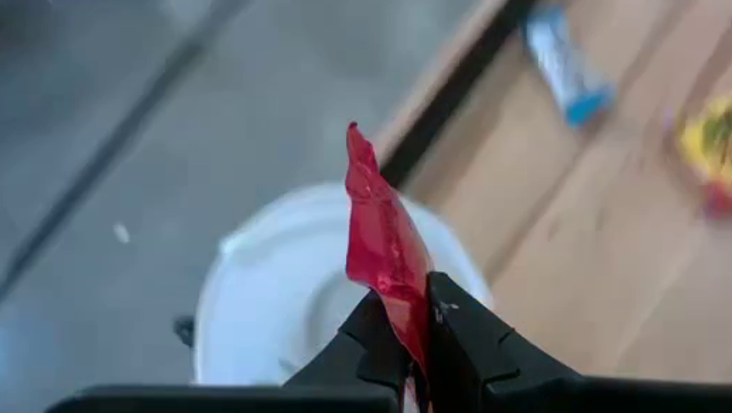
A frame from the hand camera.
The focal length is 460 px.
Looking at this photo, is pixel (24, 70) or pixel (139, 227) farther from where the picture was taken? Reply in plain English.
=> Of pixel (24, 70) and pixel (139, 227), the one farther from the camera is pixel (24, 70).
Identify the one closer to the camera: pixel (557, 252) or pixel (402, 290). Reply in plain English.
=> Between pixel (557, 252) and pixel (402, 290), the one closer to the camera is pixel (402, 290).
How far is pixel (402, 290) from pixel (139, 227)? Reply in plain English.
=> A straight line from pixel (402, 290) to pixel (139, 227) would be 1642 millimeters long.
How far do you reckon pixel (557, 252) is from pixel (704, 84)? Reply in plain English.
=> The distance from pixel (557, 252) to pixel (704, 84) is 152 millimeters.
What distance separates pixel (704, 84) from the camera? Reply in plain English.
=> The z-distance from the camera to pixel (704, 84) is 305 millimeters.
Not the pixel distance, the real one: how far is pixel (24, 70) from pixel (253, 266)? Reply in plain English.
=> The 3D distance between pixel (24, 70) and pixel (253, 266) comes to 2259 millimeters.
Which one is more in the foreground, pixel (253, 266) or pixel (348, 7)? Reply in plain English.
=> Checking pixel (253, 266) against pixel (348, 7), the one with less depth is pixel (253, 266).
